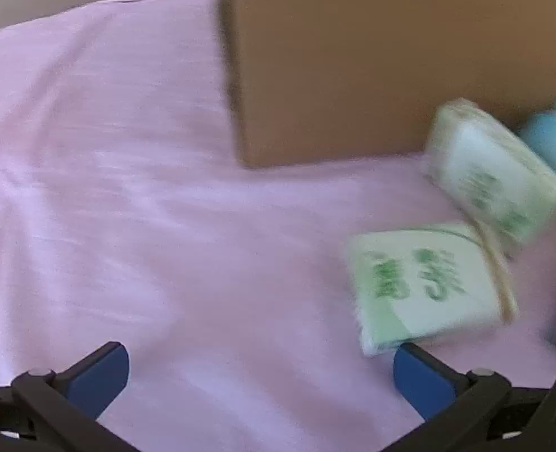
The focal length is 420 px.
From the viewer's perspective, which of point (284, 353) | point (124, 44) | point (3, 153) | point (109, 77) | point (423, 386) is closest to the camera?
point (423, 386)

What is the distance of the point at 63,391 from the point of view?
3.57 inches

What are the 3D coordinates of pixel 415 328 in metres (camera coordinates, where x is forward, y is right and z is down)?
(0.134, 0.047, 0.034)

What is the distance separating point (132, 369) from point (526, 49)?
21.0 cm

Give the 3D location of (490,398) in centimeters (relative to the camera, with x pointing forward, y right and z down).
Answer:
(7.8, 4.7, 3.7)

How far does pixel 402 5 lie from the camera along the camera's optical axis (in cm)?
13.1

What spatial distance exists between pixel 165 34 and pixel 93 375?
261mm

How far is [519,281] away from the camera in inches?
6.50

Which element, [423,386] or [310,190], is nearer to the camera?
[423,386]

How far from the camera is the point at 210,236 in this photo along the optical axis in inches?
7.06

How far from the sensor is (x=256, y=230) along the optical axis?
18.1cm

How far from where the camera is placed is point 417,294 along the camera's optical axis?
0.460ft

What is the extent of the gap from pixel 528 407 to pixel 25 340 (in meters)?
0.180

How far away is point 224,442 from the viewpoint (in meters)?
0.131

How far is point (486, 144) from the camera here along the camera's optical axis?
0.154 meters

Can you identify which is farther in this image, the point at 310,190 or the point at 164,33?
the point at 164,33

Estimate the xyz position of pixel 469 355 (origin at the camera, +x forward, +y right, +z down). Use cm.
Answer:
(14.7, 7.6, 5.0)

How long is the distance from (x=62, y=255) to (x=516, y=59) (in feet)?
0.729

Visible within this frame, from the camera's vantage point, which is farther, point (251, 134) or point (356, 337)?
point (251, 134)

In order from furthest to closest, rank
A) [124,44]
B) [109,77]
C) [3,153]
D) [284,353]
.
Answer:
[124,44], [109,77], [3,153], [284,353]

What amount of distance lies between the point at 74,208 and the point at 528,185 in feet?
0.664

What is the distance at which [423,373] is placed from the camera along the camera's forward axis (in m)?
0.111

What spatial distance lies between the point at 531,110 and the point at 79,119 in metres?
0.253
